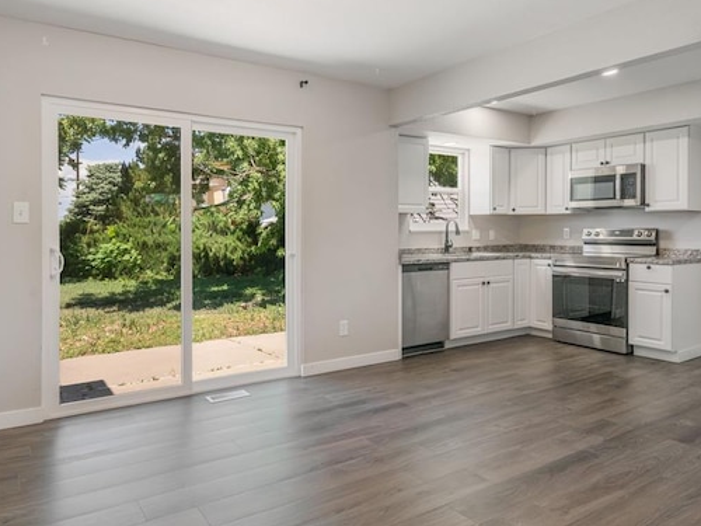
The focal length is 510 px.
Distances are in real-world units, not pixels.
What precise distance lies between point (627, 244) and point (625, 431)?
2880mm

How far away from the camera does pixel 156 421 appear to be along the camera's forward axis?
328cm

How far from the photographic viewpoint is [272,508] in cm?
225

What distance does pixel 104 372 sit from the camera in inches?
141

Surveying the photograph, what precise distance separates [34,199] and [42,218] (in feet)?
0.40

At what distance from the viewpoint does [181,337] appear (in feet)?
12.5

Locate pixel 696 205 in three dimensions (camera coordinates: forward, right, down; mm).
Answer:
(4836, 3247, -545)

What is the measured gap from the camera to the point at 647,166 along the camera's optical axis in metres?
5.01

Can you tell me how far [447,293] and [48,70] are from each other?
3851mm

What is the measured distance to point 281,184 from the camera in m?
4.22

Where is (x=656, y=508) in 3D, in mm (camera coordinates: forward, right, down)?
(2277, 1315, 1050)

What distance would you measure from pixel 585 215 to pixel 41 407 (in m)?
5.53

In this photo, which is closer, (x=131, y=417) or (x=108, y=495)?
(x=108, y=495)

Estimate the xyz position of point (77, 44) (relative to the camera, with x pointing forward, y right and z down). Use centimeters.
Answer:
(324, -178, -142)

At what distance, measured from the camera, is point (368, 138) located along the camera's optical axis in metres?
4.59

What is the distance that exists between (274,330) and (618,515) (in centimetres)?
275

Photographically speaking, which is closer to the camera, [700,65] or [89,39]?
[89,39]

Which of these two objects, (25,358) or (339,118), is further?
(339,118)

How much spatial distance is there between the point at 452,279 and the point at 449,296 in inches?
6.8

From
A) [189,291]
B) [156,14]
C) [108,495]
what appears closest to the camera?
[108,495]

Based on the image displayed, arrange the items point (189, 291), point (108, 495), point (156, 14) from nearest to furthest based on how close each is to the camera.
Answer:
point (108, 495) → point (156, 14) → point (189, 291)

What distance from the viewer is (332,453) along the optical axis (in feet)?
9.20

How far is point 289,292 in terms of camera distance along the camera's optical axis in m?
4.29
